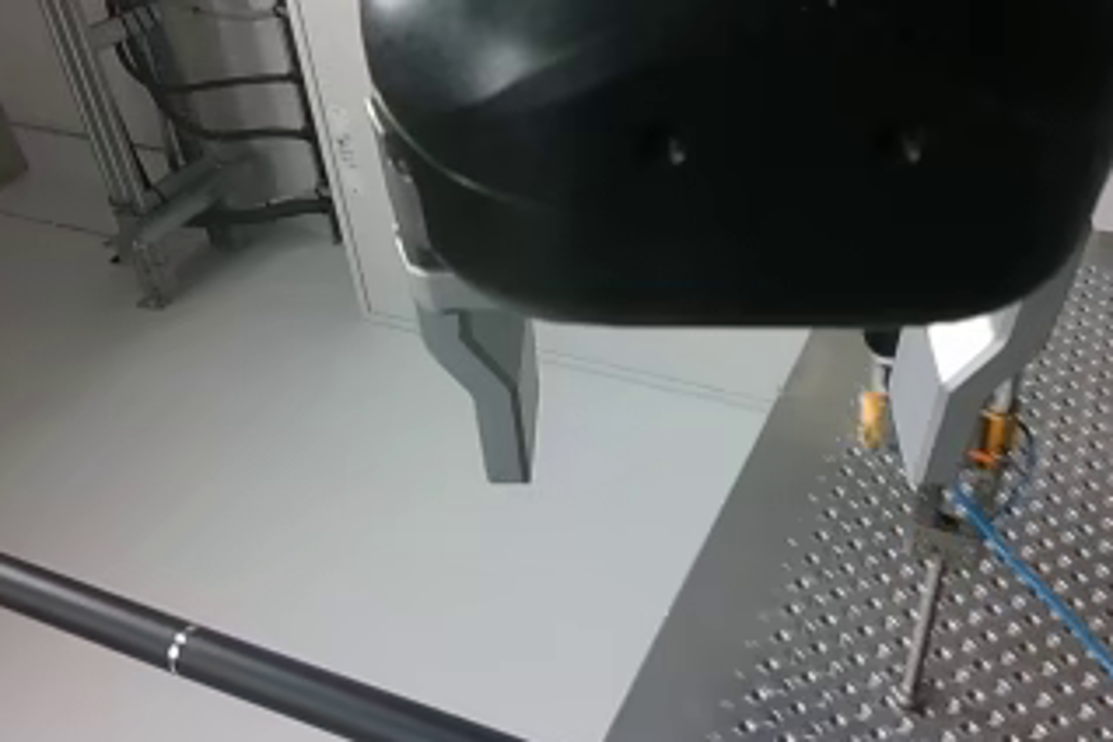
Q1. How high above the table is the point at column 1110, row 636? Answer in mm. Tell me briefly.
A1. Its height is 0 millimeters.

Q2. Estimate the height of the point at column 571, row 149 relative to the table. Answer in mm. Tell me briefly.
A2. Its height is 416 millimeters.

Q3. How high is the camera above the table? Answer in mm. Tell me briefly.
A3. It's 450 millimeters up.

